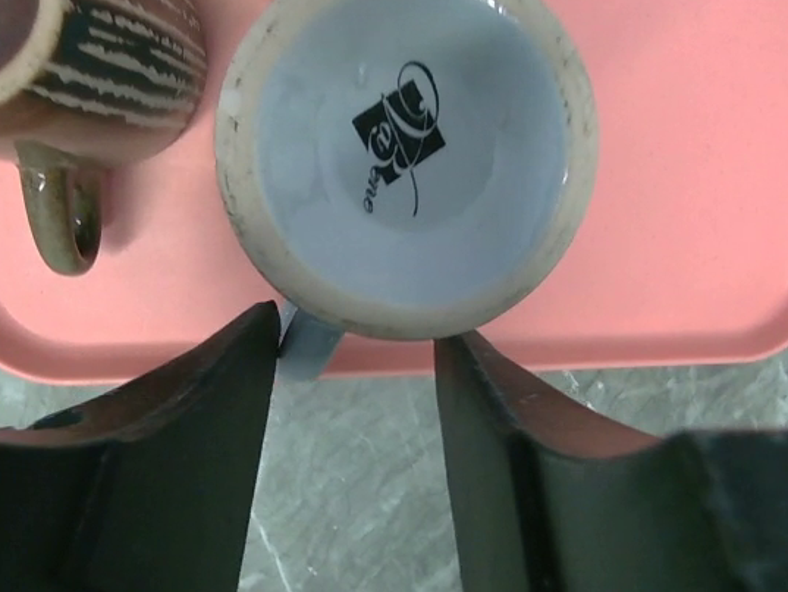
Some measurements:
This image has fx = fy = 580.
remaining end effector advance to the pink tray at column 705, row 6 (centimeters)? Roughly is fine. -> 11 cm
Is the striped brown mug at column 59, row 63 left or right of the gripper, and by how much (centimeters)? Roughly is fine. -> Left: 5 cm
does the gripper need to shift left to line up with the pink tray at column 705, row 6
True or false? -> False
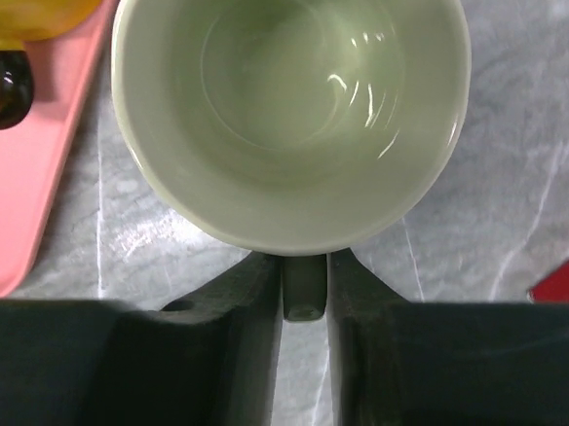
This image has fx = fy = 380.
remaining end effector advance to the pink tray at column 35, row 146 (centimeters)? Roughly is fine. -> 4 cm
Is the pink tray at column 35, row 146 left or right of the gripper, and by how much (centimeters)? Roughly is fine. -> Left: 12 cm
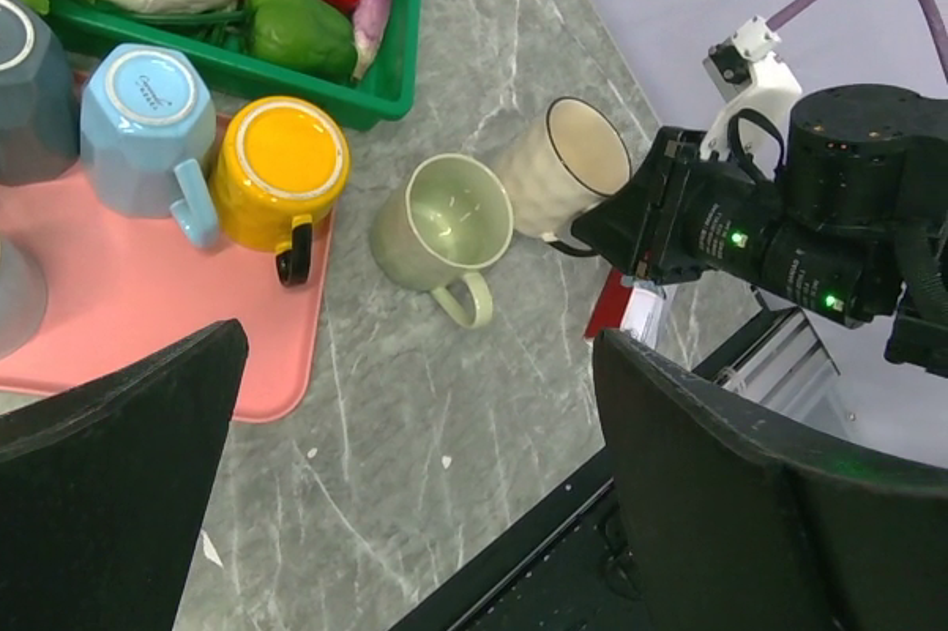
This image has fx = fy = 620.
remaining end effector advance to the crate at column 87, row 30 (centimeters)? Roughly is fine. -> 28 cm
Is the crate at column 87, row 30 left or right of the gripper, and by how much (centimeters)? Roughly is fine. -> Left: 23 cm
